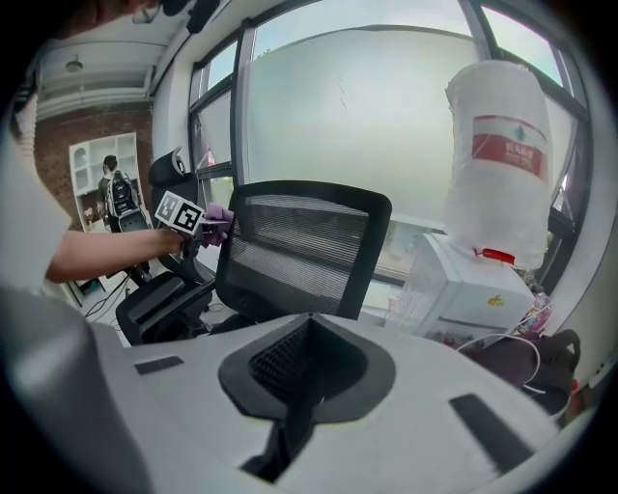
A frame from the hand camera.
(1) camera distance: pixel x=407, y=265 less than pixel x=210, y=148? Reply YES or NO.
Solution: YES.
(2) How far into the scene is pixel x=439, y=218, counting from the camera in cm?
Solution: The camera sees pixel x=439, y=218 at a depth of 68 cm.
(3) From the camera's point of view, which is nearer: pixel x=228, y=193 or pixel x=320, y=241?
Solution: In this photo, of pixel x=228, y=193 and pixel x=320, y=241, the one closer to the camera is pixel x=320, y=241.
